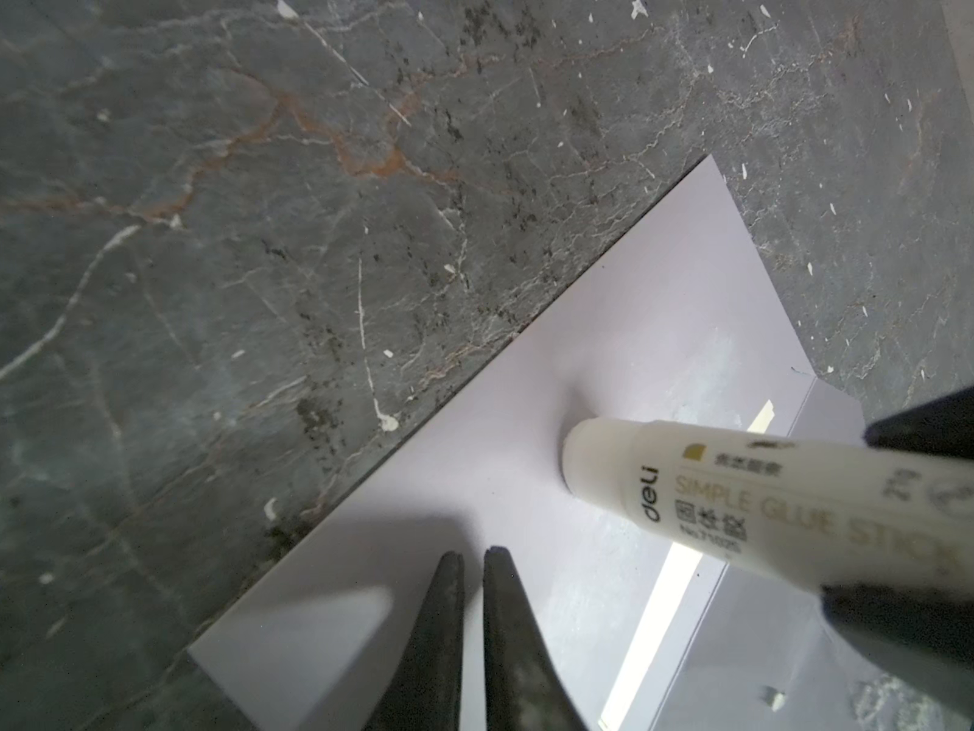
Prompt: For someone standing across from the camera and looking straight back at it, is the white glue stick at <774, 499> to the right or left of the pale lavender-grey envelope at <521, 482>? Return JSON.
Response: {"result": "left"}

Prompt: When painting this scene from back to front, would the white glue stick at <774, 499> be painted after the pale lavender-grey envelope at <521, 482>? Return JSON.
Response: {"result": "yes"}

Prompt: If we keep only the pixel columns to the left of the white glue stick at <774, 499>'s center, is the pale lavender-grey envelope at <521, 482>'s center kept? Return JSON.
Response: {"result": "yes"}

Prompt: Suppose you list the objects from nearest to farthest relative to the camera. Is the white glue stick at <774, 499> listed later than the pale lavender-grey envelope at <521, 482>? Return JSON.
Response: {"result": "no"}

